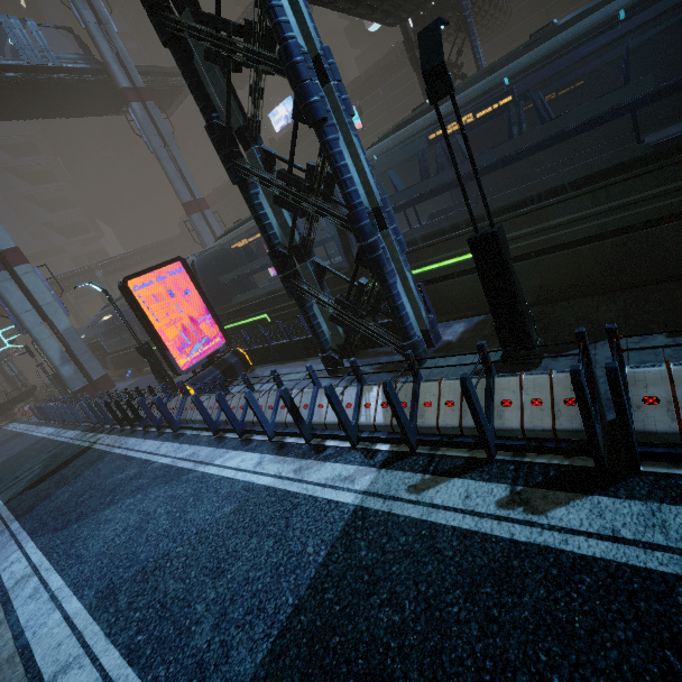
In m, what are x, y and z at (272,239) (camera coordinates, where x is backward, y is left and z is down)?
(-8.68, 1.69, -2.48)

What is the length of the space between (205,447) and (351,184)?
724 centimetres

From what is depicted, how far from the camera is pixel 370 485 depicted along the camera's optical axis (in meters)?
5.46

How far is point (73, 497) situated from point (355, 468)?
8994 mm

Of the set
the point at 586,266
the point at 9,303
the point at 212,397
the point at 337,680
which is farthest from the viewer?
the point at 9,303

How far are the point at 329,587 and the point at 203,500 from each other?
12.4 feet

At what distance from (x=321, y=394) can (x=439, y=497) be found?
11.0 feet

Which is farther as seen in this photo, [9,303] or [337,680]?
[9,303]

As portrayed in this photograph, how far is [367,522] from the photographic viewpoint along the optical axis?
4.85 meters

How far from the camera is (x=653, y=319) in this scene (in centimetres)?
615

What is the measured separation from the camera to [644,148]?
255 inches

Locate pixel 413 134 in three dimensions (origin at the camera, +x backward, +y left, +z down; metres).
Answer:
(-30.75, -6.23, -17.91)

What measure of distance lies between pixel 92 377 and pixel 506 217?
25.3m

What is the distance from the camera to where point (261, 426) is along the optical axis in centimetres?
792

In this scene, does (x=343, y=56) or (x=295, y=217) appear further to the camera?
(x=343, y=56)

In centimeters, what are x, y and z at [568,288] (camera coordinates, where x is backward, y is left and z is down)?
(-827, -519, -120)

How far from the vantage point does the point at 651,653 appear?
2.68 meters

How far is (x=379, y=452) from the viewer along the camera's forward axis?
6059 mm

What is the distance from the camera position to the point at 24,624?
6037 mm

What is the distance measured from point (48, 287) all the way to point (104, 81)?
17647 millimetres

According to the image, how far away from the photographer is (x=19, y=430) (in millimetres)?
25718

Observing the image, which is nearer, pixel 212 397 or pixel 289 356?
pixel 212 397

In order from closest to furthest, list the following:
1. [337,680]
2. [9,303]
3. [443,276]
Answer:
[337,680] → [443,276] → [9,303]
